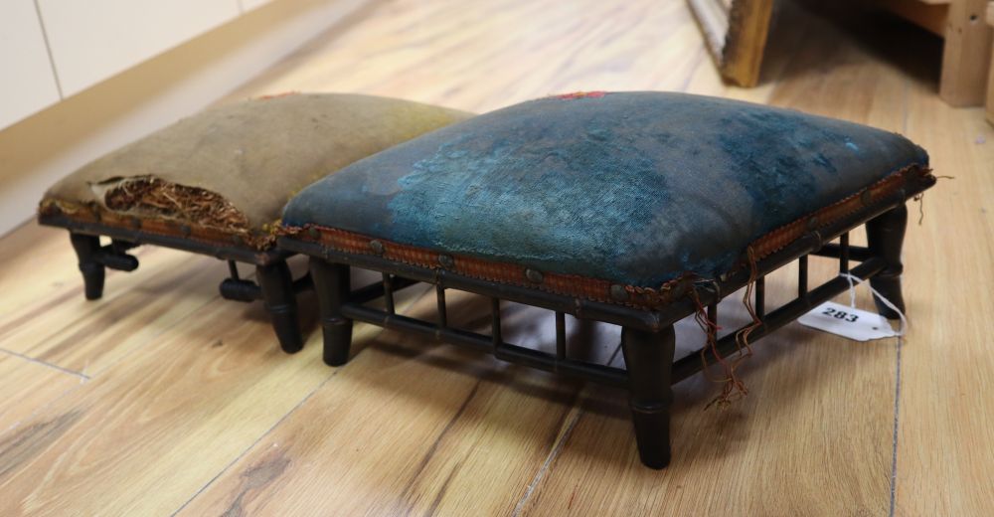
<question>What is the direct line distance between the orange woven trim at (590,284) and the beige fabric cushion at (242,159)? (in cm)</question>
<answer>35.7</answer>
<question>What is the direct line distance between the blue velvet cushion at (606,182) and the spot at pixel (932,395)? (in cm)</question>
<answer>27.5</answer>
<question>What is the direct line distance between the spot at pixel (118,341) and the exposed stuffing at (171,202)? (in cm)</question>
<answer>14.7</answer>
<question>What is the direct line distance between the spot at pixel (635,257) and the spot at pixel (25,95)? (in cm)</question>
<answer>80.8</answer>
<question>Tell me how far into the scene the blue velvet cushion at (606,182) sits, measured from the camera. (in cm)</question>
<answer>91.2</answer>
